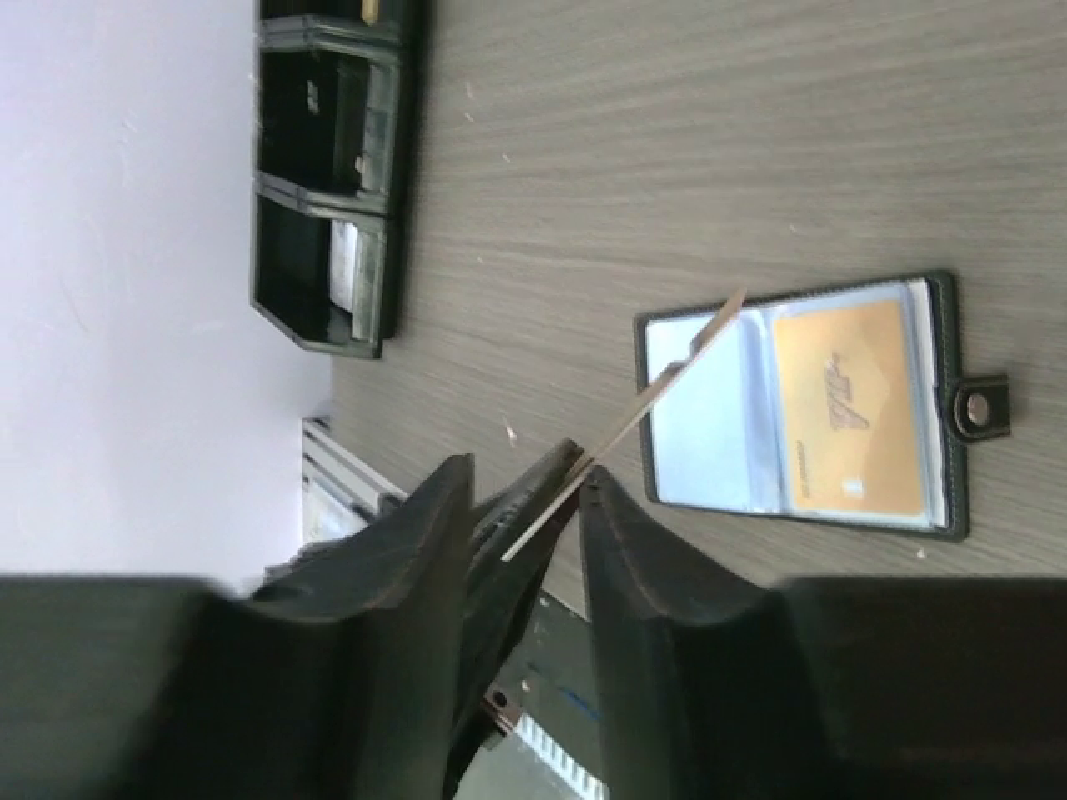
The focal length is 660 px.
Q: Would the gripper, opening to 2.4 cm, be wide enough for the yellowish-orange card marked VIP?
A) Yes B) No
A: B)
Q: Give the horizontal direction the card holder seen at column 831, row 409 has to move in to be centred in the image.
A) left B) right
A: A)
